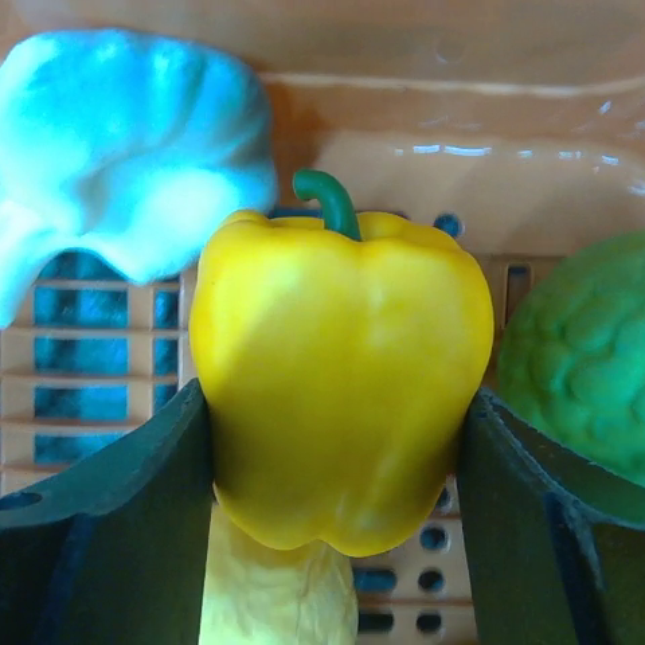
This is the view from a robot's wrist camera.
If the camera swivels sideways, in which direction, right or left, does the white garlic get centred before it is lost?
Left
Which direction, right or left, should a viewer glance to move from the yellow pepper at 337,355 over to the white garlic in this picture?
Left
If this photo were rotated 180 degrees, which would then sit nearer the top edge, the yellow pepper at 337,355 or the white garlic?
The yellow pepper
